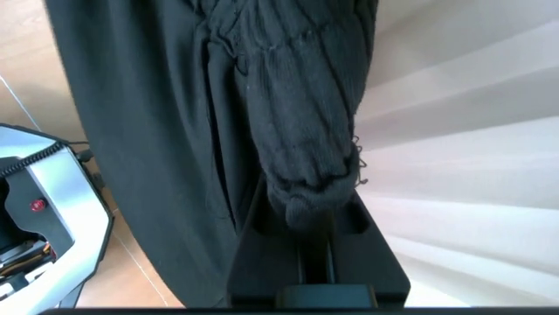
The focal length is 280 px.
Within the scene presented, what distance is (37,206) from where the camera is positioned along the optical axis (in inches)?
27.54

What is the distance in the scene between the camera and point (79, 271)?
2.414 ft

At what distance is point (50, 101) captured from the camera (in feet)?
3.017

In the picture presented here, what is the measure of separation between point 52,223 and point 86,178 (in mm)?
135

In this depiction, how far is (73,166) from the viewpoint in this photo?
739mm

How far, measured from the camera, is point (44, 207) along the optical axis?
0.707 meters

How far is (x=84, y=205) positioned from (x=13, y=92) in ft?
1.589

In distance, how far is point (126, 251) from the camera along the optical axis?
1.010 metres

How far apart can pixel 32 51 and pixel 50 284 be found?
2.402ft

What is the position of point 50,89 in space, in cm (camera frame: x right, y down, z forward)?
(-75.1, -22.5, 92.1)

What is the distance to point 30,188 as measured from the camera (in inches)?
27.46

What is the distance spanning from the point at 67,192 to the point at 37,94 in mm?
418

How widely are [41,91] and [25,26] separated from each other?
0.212 m

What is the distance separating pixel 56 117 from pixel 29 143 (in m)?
0.269

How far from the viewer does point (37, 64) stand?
909 millimetres

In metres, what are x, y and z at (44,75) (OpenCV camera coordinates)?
(-0.768, -0.270, 0.916)

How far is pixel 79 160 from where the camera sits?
2.488 ft

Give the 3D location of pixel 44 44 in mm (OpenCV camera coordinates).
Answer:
(-768, -376, 920)
